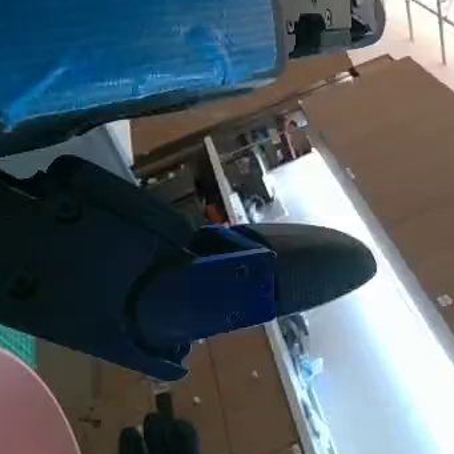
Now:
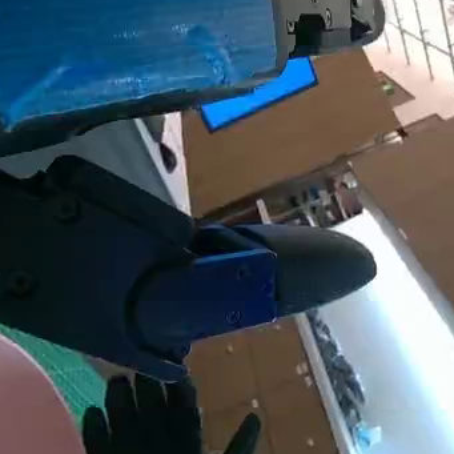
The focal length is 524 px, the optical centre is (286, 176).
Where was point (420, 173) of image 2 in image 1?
[369, 114]
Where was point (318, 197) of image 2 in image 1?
[268, 136]
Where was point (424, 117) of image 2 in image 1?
[375, 57]
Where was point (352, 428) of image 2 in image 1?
[295, 358]
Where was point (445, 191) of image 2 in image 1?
[393, 132]
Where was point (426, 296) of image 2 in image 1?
[371, 234]
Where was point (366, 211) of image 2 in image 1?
[315, 149]
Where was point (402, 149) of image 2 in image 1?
[354, 90]
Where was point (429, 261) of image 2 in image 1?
[375, 201]
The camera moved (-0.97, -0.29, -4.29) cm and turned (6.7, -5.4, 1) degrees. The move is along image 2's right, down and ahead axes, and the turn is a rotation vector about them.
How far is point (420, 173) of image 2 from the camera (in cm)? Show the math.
Same point in image 1: (369, 114)
Lens distortion: small
With the camera's turn undone = (369, 114) rotated by (-6.7, 5.4, -1) degrees = (419, 173)
Shift in x = 419 − 420 = -1 px, too small to triangulate
Depth ≈ 349.8 cm
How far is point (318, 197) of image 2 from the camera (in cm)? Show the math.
Same point in image 1: (268, 136)
Lens distortion: small
With the camera's turn undone = (268, 136) rotated by (-6.7, 5.4, -1) degrees = (317, 197)
Shift in x = 317 − 318 = -1 px, too small to triangulate
Depth ≈ 442.8 cm
